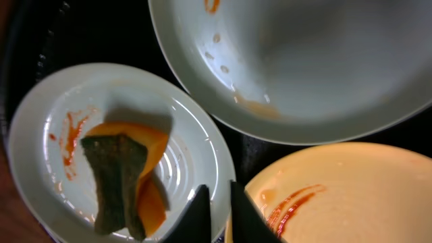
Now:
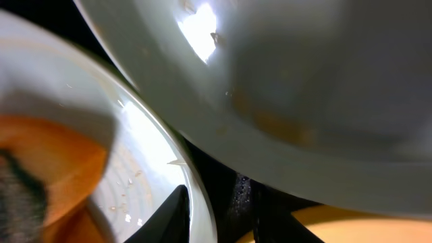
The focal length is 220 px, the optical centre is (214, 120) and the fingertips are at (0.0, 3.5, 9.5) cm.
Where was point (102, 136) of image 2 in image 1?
[165, 127]
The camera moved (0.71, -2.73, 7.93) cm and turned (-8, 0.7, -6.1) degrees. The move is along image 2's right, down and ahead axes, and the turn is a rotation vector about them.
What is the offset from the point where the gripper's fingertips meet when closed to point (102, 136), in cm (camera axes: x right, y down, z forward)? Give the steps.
Same point in image 1: (165, 127)
Lens distortion: small
Corrected for the turn = (165, 127) rotated by (8, -0.7, 6.1) degrees = (163, 91)
Shift in x = 163 - 102 = 61 px
Pixels from centre = 163 - 214 = -51 px
Depth = (focal length * move right - pixels from centre * move ahead) / shift = (220 * 0.71 - (-51) * 7.93) / 61 = (156.2 - (-404.43)) / 61 = 560.63 / 61 = 9.2 cm
Right of the camera = (x - centre x) * depth / focal length = (102 - 214) * 9.2 / 220 = -4.7 cm
Down from the camera = (y - centre y) * depth / focal length = (136 - 120) * 9.2 / 220 = 0.7 cm
From the fingertips = (right, down, depth) - fingertips = (-4.7, 0.7, 9.2) - (0.0, 3.5, 9.5) = (-4.7, -2.8, -0.3) cm
Is that point where the fingertips would close? no
